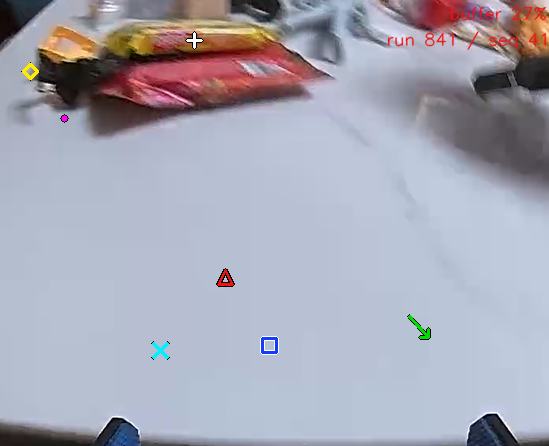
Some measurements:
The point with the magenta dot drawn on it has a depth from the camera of 28.0 centimetres.
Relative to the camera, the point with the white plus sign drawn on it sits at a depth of 30.7 centimetres.
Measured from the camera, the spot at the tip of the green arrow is 18.8 centimetres away.
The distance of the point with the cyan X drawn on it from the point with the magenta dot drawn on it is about 18.0 centimetres.
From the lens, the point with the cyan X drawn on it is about 17.4 centimetres away.
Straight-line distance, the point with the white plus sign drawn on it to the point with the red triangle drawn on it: 18.3 centimetres.
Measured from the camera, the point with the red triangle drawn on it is 20.1 centimetres away.
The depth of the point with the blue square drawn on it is 17.9 centimetres.
